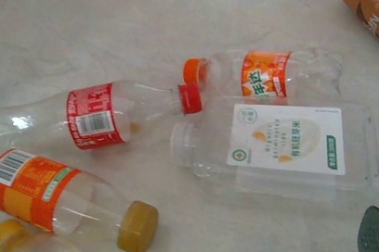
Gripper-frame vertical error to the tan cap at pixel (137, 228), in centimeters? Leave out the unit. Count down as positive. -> 14.7
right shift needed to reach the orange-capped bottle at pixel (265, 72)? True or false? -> True.
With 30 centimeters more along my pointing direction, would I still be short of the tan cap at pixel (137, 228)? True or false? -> False.
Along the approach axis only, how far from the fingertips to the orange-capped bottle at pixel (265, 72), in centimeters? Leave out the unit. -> 23.9
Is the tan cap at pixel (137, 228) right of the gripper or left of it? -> left
